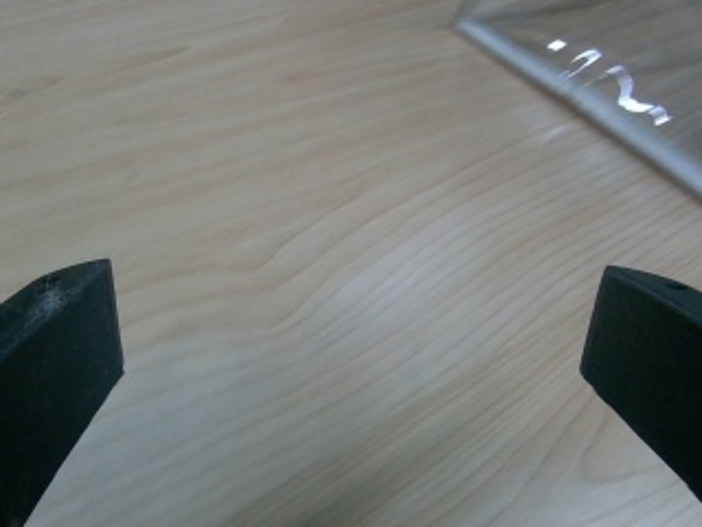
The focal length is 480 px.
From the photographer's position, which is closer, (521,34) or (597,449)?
(597,449)

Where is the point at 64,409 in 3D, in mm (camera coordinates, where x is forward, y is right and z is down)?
(68, -43, 22)

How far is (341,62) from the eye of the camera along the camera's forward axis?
11.08 inches

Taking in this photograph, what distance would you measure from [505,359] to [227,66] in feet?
0.705

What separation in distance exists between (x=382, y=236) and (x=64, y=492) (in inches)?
5.70

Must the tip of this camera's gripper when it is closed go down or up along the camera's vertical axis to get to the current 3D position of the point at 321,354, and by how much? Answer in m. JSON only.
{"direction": "down", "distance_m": 0.025}

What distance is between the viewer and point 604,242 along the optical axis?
21.5 centimetres

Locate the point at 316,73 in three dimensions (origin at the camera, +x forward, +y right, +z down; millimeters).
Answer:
(273, -20, -109)

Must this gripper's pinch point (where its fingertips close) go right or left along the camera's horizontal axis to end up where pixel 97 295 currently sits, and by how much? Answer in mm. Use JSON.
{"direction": "left", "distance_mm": 42}

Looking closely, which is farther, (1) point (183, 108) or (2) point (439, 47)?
(2) point (439, 47)

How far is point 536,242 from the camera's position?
0.211 metres

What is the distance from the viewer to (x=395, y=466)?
14.9 centimetres

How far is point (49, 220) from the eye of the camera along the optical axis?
7.45 inches

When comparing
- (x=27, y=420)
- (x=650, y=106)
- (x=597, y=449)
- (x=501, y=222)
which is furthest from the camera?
(x=650, y=106)

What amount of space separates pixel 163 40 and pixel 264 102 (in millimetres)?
86

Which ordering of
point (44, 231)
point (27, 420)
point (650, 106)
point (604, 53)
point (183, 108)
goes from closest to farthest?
point (27, 420) < point (44, 231) < point (183, 108) < point (650, 106) < point (604, 53)

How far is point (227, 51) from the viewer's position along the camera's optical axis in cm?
27.7

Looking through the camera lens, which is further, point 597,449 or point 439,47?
point 439,47

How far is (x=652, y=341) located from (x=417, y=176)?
161 millimetres

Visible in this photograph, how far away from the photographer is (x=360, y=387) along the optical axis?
164 mm

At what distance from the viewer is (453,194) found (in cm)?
22.4

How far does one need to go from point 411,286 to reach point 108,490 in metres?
0.125

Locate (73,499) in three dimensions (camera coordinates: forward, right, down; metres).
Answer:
(0.131, -0.081, 0.069)

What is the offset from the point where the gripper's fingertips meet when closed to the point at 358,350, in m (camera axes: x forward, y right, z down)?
(0.058, 0.003, 0.023)

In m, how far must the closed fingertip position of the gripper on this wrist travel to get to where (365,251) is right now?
0.086

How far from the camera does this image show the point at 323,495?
0.142m

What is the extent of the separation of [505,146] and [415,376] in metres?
0.139
